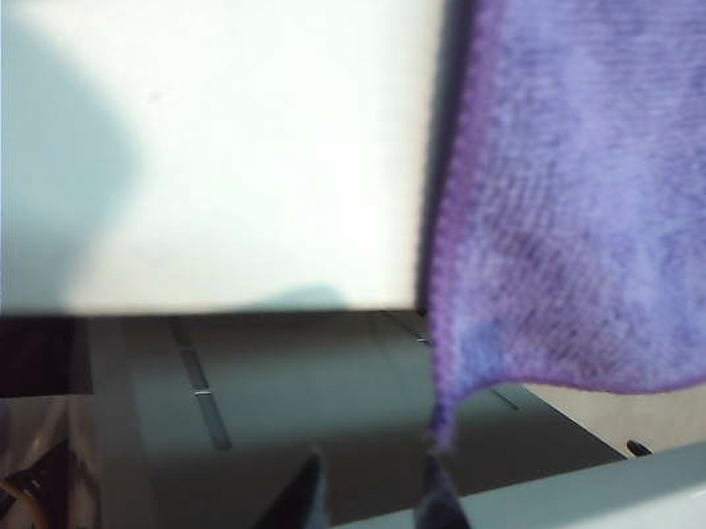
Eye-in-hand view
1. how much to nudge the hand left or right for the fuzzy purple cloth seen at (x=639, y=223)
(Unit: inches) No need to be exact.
About 2in to the right.
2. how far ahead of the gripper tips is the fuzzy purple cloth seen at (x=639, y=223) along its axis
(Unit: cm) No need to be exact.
I'd say 4cm.
